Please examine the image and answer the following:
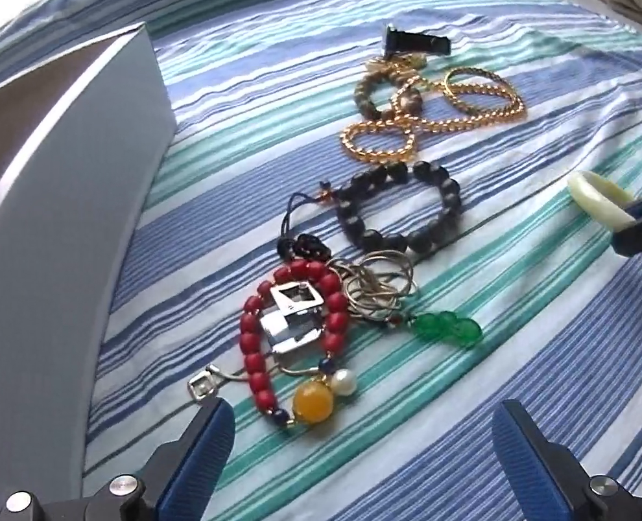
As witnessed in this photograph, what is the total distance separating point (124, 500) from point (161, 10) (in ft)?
2.119

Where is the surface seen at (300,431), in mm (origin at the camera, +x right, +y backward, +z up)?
(-10, -158, -72)

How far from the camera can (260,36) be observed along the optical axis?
1.442ft

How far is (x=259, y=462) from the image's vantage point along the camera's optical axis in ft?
0.496

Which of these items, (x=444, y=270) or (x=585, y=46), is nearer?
(x=444, y=270)

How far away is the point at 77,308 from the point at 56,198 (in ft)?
0.183

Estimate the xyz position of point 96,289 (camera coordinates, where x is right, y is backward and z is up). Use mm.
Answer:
(-124, -196, -13)

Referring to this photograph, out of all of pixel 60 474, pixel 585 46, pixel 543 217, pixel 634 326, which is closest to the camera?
pixel 60 474

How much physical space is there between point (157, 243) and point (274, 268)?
0.082m

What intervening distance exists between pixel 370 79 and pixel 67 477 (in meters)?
0.356

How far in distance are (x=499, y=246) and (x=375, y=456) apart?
134 mm

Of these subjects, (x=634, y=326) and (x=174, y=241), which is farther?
(x=174, y=241)

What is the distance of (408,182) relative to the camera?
0.811 ft

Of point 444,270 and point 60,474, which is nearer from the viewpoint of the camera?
point 60,474

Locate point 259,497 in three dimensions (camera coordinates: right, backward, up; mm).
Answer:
(-27, -141, -95)

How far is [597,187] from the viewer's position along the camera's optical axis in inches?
8.09

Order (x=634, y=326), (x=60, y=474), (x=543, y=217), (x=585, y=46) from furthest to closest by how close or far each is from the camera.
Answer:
(x=585, y=46) > (x=543, y=217) > (x=634, y=326) > (x=60, y=474)

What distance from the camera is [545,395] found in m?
0.155

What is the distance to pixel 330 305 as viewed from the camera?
0.184 metres

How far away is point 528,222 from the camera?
0.217 metres

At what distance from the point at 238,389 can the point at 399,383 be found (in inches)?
2.85

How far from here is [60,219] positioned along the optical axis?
166 mm

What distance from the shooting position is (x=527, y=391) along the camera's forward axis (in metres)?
0.157
